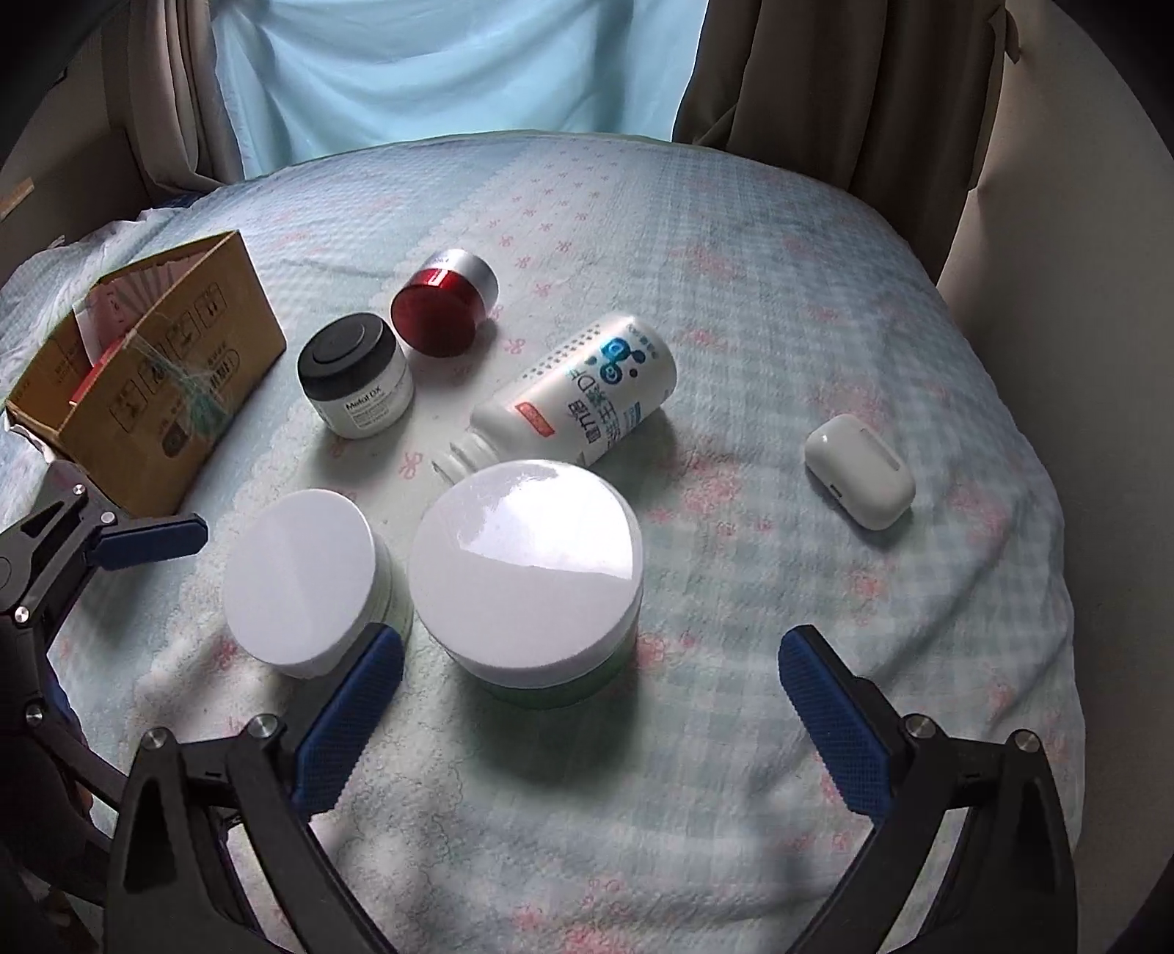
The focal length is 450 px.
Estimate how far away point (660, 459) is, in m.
0.203
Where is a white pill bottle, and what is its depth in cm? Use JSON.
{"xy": [569, 409], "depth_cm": 16.6}
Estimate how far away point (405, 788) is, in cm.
12.3
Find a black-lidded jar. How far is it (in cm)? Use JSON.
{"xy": [352, 369], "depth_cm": 17.8}
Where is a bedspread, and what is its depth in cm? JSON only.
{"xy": [666, 813], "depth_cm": 12.0}
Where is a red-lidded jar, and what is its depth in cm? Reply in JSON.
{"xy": [438, 312], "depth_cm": 22.0}
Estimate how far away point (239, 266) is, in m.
0.185
